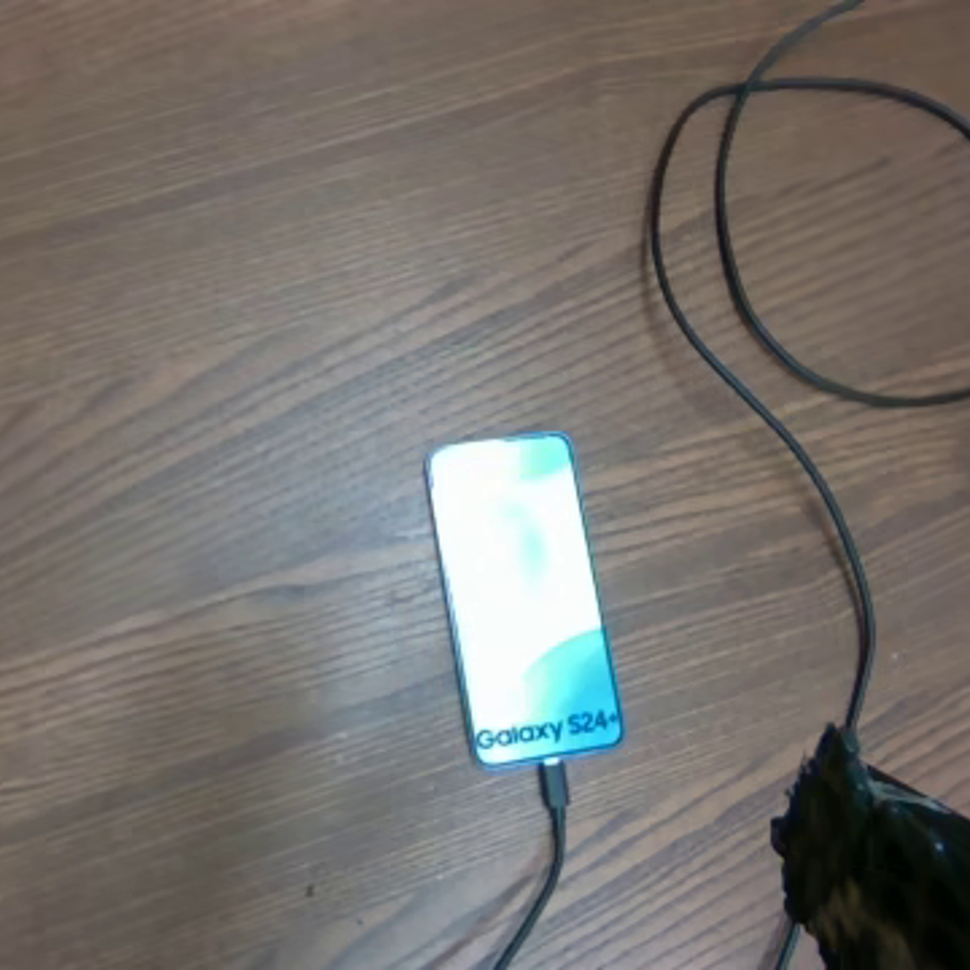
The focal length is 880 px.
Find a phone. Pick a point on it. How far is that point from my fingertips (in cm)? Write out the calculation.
Where the fingertips would meet: at (384, 796), depth: about 9.5 cm
Phone: at (537, 677), depth: about 42.7 cm
Ahead = object depth - fingertip depth = 42.7 - 9.5 = 33.2 cm
Right of the fingertips: about 7.1 cm
Down from the fingertips: about 5.9 cm
Straight-line distance = sqrt(ahead^2 + right^2 + down^2) = sqrt(33.2^2 + 7.1^2 + 5.9^2) = 34.5 cm
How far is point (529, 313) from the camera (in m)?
0.471
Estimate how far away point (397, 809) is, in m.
0.418
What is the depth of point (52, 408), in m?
0.440
